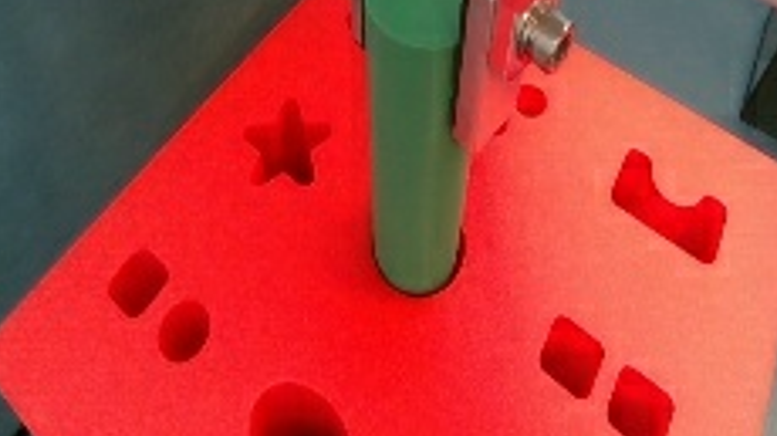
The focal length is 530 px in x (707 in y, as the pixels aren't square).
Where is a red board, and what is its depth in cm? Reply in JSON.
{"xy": [582, 414], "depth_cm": 17.3}
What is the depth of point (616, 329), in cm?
18.7
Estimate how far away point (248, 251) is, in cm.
20.2
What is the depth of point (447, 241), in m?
0.18
